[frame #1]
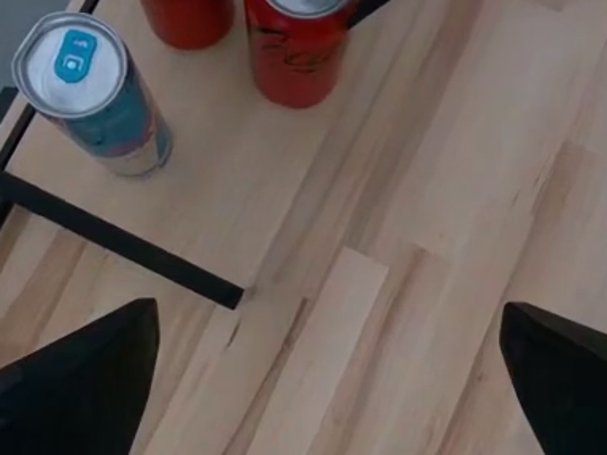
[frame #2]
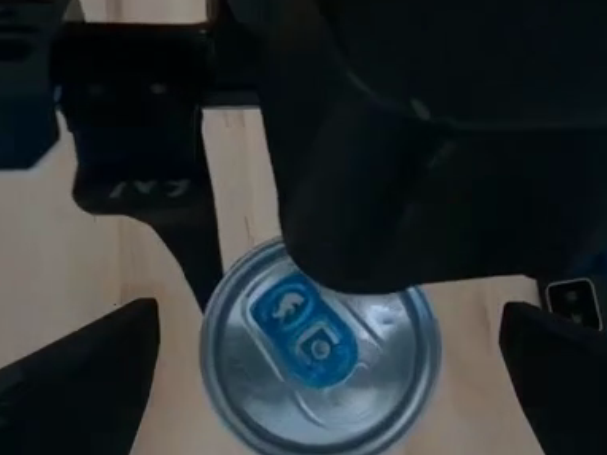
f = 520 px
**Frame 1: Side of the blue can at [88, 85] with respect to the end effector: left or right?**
left

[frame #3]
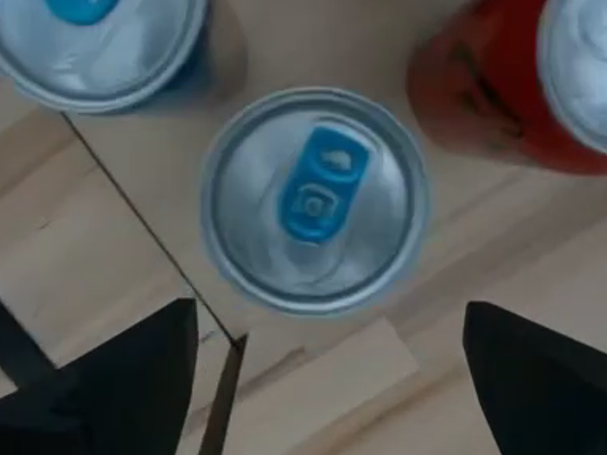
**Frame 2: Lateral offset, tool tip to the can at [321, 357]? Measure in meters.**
left by 0.005 m

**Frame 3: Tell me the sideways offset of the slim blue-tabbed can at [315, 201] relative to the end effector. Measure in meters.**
left by 0.006 m

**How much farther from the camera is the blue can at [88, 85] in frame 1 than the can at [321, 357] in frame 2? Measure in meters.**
0.126 m

